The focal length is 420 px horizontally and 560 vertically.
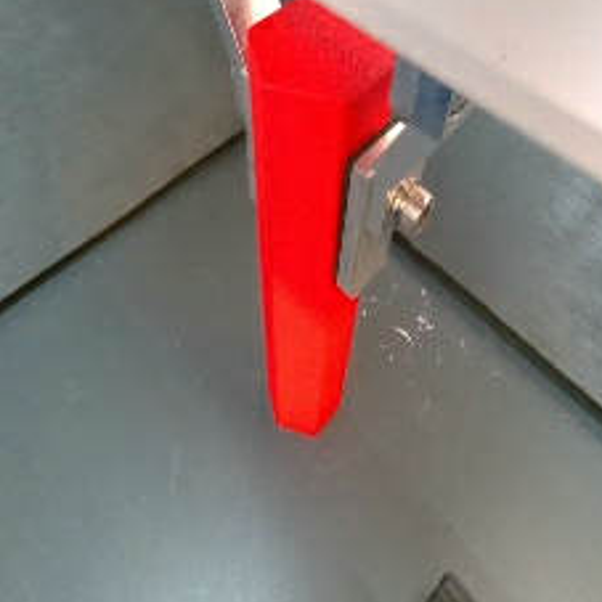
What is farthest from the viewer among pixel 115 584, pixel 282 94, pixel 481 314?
pixel 481 314

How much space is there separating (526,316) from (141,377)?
21.9cm

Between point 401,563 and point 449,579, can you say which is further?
point 401,563

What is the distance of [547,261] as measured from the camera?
0.764ft

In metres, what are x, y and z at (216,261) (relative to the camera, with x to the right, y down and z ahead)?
(-0.056, -0.020, 0.274)

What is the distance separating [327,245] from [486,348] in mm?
153

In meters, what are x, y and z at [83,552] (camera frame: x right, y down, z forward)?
(-0.102, 0.089, 0.188)

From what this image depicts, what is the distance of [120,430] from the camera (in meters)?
0.217

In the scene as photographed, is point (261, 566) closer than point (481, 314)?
Yes

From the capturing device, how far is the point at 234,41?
12.1 cm

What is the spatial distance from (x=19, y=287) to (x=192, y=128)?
0.142 m

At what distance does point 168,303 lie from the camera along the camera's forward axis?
0.841ft

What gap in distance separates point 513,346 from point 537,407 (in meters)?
0.030

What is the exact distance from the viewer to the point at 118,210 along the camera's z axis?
0.924 feet

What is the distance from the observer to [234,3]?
4.69 inches

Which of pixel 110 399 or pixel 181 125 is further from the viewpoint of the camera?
pixel 181 125

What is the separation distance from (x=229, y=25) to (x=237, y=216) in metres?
0.177

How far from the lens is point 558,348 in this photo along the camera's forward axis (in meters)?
0.228

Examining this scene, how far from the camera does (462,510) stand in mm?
203

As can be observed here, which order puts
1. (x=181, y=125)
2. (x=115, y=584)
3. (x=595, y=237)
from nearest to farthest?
(x=115, y=584)
(x=595, y=237)
(x=181, y=125)

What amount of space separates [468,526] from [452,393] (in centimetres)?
5.4

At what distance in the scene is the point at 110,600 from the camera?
17.9 cm

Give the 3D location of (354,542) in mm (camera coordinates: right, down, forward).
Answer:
(25, 85, 195)
